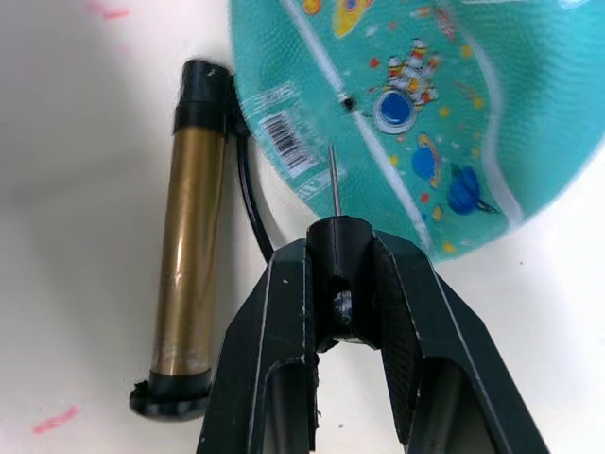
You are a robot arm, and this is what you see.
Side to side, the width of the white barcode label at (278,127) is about 1.3cm.
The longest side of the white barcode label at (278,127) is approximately 3.0cm.
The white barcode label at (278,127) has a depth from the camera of 17.1cm.
